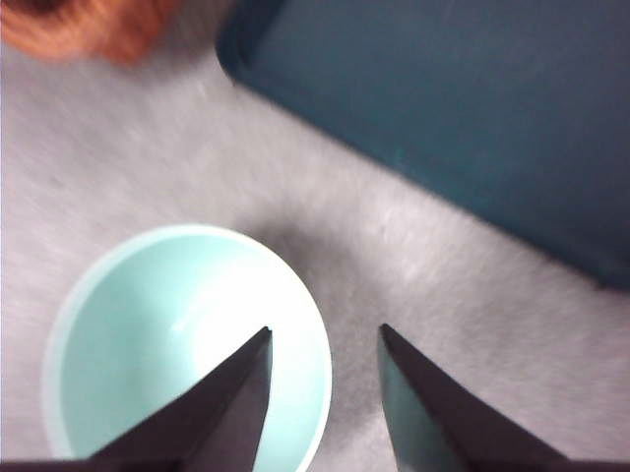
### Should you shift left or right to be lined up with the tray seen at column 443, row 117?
right

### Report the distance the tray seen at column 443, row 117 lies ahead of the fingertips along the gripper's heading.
about 13.3 cm

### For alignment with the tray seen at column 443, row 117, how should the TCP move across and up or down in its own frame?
right 6.2 cm and up 4.6 cm

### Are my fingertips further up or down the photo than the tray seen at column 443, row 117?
down

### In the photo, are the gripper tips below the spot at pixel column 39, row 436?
no

